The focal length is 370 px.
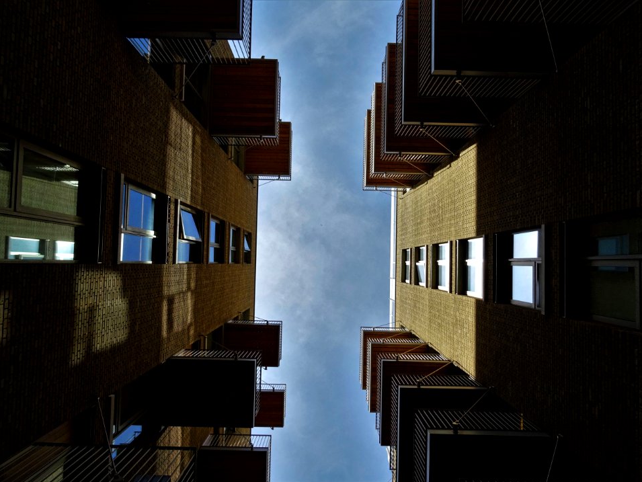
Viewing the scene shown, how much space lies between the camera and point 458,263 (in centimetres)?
1272

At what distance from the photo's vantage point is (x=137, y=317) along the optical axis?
27.6 feet

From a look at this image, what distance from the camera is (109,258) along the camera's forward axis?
7375mm

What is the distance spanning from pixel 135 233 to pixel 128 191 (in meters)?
0.98

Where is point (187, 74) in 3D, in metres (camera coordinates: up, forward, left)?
(5.61, 12.68, 4.50)

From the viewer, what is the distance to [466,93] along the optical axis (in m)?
10.2

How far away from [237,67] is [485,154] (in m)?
10.3

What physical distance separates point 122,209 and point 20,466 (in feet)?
16.0

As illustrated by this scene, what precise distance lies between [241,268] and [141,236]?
33.8 ft

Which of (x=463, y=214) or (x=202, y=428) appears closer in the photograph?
(x=463, y=214)

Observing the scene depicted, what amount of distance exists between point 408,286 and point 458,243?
24.0ft

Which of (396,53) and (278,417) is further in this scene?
(278,417)

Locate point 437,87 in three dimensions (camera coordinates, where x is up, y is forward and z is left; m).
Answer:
(4.23, 10.34, -3.23)

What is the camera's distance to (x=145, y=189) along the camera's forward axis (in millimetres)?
9193

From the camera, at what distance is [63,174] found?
6.45 metres

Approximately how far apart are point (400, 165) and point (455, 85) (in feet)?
25.6

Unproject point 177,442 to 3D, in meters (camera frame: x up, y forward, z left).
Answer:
(-6.76, 12.55, 4.79)

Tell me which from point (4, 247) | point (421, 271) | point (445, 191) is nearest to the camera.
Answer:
point (4, 247)

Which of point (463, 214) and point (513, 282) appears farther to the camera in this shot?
point (463, 214)

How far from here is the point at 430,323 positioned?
616 inches

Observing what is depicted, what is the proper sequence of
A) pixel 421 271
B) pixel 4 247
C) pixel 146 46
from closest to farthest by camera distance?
pixel 4 247 → pixel 146 46 → pixel 421 271

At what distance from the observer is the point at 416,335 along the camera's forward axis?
18115mm

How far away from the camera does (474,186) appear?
11.9 meters
